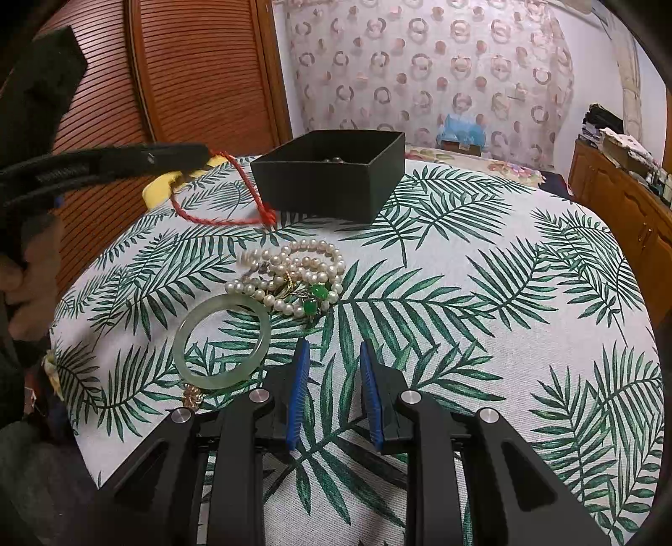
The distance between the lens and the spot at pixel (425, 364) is 12.8 cm.
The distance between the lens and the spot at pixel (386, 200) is 24.7 cm.
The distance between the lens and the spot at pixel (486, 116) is 140.7 cm.
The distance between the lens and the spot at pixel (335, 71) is 159.9 cm.
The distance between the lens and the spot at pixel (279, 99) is 123.6 cm.
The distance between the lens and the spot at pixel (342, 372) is 13.2 cm.
